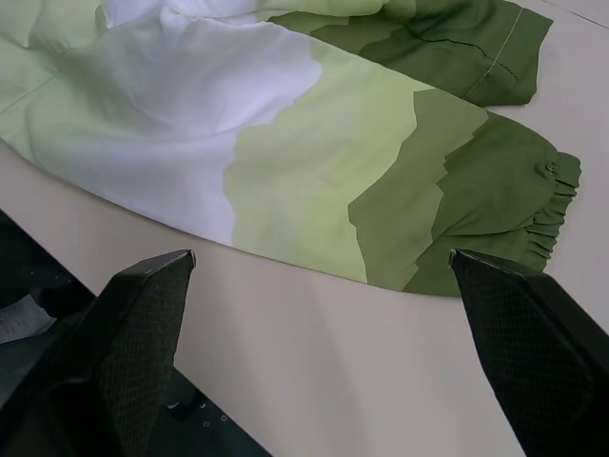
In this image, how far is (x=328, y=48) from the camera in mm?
245

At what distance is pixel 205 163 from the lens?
0.23m

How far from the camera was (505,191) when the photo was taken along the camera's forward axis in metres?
0.23

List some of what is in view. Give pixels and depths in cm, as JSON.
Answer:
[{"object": "olive gathered cuff", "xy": [547, 190], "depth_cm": 23.3}]

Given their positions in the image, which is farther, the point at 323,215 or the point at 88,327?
the point at 323,215

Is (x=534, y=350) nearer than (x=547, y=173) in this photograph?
Yes

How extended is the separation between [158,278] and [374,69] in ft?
0.72

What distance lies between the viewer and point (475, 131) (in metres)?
0.24

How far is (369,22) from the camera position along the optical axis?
28.0 centimetres

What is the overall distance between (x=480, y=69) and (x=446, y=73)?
0.078ft

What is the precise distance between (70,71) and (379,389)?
28.5 centimetres

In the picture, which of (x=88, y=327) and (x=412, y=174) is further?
(x=412, y=174)

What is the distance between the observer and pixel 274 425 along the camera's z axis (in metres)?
0.20

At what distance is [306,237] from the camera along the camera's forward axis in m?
0.23

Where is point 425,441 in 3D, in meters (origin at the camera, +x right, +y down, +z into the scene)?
(0.062, 0.105, 0.183)

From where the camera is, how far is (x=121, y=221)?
0.24m

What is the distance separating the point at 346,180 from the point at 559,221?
135mm

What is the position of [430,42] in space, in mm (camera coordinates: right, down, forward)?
(94, -133, 266)
